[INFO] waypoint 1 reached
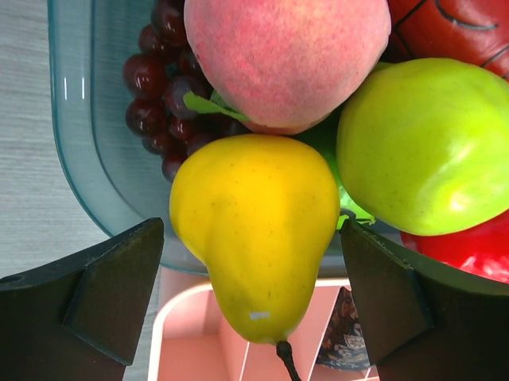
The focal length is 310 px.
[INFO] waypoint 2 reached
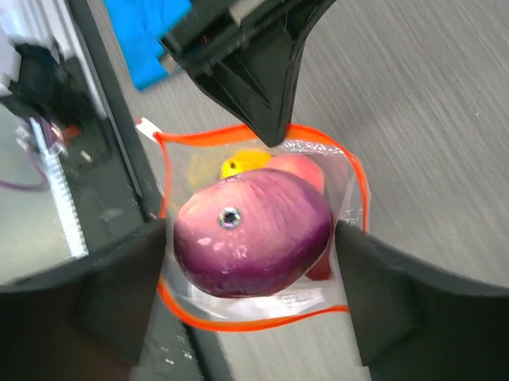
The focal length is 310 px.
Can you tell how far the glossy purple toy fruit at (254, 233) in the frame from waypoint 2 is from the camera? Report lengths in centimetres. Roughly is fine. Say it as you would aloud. twelve centimetres
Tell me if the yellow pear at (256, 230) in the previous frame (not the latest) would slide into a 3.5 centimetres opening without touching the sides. no
